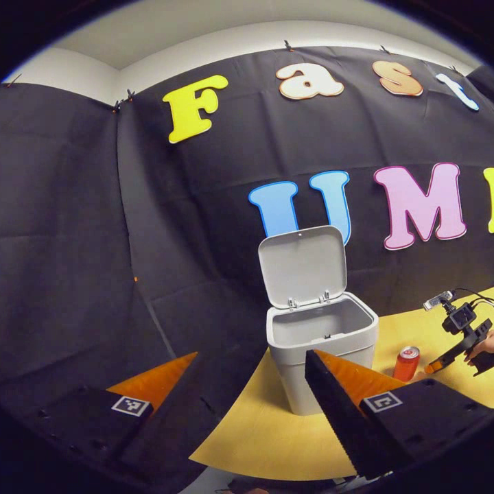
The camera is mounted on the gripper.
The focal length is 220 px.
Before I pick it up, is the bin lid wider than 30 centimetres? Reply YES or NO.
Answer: NO.
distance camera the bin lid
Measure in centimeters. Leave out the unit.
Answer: 48.7
